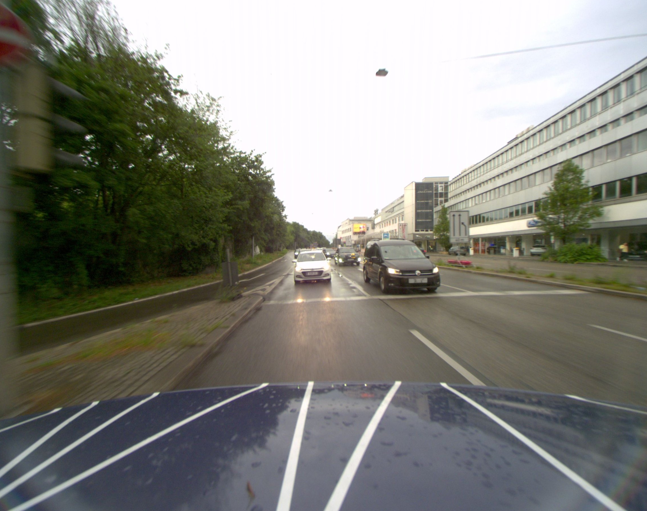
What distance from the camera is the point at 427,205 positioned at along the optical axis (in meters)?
70.0

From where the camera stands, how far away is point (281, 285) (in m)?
12.1

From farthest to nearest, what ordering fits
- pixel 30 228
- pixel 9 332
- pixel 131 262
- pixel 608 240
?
1. pixel 608 240
2. pixel 131 262
3. pixel 30 228
4. pixel 9 332

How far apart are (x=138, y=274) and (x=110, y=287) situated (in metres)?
1.65

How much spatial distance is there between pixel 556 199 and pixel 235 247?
33588 millimetres

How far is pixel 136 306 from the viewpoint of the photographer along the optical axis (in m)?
9.53

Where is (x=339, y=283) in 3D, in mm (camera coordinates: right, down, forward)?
(684, 1285, 11762)

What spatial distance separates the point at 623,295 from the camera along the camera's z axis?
740 centimetres

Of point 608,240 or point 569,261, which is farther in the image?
point 608,240

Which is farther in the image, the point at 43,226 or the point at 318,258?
the point at 318,258

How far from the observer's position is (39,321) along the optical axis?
7068 mm

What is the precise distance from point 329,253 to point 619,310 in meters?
33.4

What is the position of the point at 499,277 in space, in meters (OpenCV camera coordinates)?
(7.70, 0.97, 11.73)

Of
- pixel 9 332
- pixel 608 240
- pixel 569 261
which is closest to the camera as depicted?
pixel 9 332

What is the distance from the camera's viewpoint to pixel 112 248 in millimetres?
10085

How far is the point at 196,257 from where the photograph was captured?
1644 centimetres

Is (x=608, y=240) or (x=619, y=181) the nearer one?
(x=619, y=181)

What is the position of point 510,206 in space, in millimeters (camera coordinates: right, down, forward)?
(27048, -7070, 38887)

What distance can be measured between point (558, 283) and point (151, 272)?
20.2m

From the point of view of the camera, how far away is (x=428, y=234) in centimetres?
7002

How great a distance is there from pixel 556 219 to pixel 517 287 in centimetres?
2272

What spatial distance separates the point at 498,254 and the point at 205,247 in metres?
43.4

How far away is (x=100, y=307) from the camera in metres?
8.78
